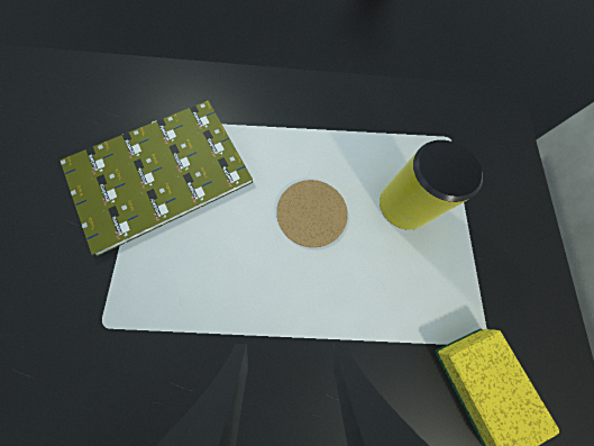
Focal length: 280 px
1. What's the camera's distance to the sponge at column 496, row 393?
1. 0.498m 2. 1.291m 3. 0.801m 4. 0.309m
4.
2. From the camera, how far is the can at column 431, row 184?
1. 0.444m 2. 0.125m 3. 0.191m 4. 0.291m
4.
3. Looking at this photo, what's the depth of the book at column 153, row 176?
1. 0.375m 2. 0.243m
1.
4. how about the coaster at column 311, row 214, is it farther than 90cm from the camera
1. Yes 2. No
2.
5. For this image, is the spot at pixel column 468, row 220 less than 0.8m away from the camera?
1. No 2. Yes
2.
